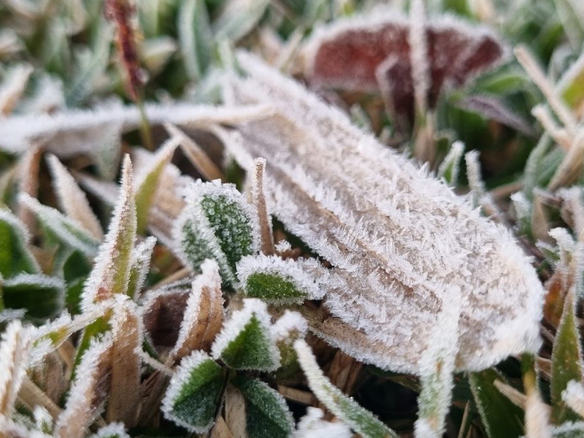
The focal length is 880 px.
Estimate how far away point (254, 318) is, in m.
0.11
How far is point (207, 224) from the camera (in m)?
0.12
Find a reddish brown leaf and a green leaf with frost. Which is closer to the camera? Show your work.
Reddish brown leaf: at (390, 55), depth ≈ 16.2 cm
Green leaf with frost: at (566, 361), depth ≈ 11.4 cm
Depths: 11.4 < 16.2
Closer: green leaf with frost
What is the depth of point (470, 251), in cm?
12.1
